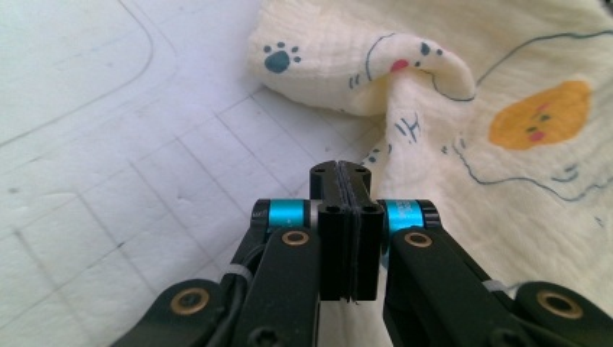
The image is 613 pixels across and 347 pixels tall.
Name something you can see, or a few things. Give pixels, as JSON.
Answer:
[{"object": "cloth", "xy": [506, 109]}]

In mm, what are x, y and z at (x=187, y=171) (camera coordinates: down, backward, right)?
(-1, -123, -47)

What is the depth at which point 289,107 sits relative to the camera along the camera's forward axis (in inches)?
5.85

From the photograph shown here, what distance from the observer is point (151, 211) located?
0.369 feet

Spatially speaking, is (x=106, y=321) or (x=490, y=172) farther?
(x=490, y=172)

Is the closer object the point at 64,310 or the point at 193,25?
the point at 64,310

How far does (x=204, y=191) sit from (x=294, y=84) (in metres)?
0.057

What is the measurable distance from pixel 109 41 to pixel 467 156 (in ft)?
0.565

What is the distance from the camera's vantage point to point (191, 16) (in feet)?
0.524

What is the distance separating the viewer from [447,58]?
5.04 inches

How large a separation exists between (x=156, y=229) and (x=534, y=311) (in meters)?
0.108

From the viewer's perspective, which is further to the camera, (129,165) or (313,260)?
(129,165)

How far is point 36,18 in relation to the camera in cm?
13.7

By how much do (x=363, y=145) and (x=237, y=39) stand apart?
0.084 m

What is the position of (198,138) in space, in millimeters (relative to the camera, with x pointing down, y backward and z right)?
(-15, -130, -45)

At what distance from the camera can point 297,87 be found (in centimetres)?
13.3

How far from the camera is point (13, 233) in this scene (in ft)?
0.326

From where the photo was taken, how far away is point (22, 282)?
9.4cm
